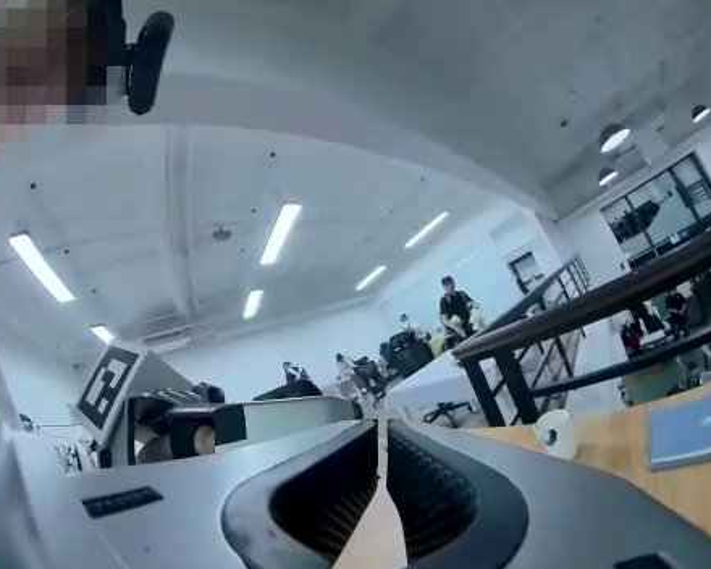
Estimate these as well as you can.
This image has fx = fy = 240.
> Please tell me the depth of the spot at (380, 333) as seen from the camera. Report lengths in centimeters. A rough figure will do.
570 centimeters
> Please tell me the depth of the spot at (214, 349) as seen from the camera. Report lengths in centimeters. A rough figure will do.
488 centimeters
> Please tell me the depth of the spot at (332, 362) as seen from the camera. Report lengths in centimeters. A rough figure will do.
538 centimeters
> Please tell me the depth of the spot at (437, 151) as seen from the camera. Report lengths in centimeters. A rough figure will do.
153 centimeters
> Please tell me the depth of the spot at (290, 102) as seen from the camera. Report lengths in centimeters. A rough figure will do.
91 centimeters
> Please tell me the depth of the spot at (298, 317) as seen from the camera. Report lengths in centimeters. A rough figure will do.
598 centimeters
